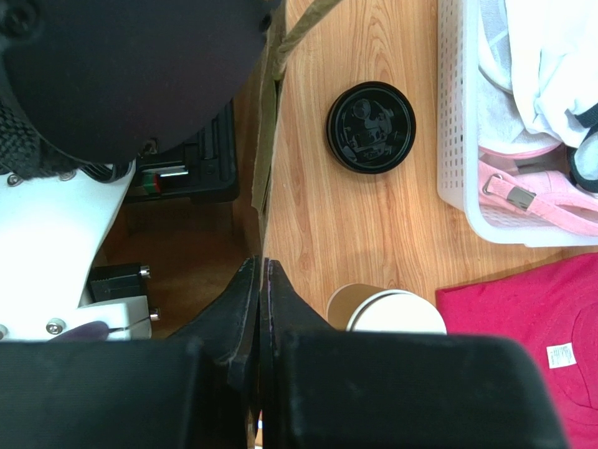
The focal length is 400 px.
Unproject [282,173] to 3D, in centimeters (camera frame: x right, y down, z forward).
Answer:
(-1.8, -5.4, 42.2)

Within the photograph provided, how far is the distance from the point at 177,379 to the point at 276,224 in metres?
0.391

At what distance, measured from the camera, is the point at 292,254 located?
429mm

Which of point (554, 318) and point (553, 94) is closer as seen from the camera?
point (553, 94)

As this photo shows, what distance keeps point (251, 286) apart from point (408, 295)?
0.261m

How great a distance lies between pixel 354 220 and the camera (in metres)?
0.446

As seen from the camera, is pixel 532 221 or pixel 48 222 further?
pixel 532 221

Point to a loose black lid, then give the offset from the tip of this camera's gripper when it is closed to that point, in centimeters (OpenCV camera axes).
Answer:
(370, 128), offset (8.9, -11.6, 27.4)

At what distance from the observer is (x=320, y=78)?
426 mm

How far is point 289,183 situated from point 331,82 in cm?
11.7

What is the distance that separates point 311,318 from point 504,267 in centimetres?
47.3

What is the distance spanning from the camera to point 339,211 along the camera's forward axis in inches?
17.34

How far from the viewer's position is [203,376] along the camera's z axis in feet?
0.132

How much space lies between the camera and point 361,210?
17.61 inches

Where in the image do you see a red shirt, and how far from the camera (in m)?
(540, 327), 0.493 m

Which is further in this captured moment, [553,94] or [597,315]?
[597,315]

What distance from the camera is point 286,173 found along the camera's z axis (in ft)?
1.388

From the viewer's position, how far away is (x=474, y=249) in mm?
488

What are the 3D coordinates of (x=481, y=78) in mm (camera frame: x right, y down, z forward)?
(176, -142, 407)
